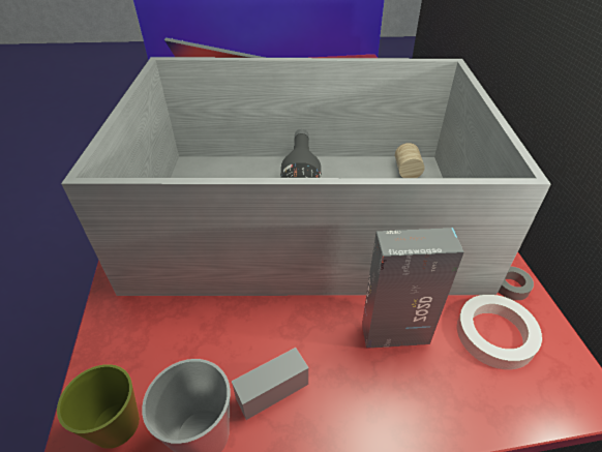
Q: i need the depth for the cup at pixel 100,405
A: 52.5 cm.
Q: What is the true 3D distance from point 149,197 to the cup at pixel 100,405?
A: 26.4 cm.
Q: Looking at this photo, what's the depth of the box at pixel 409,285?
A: 50.3 cm.
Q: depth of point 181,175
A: 89.8 cm.
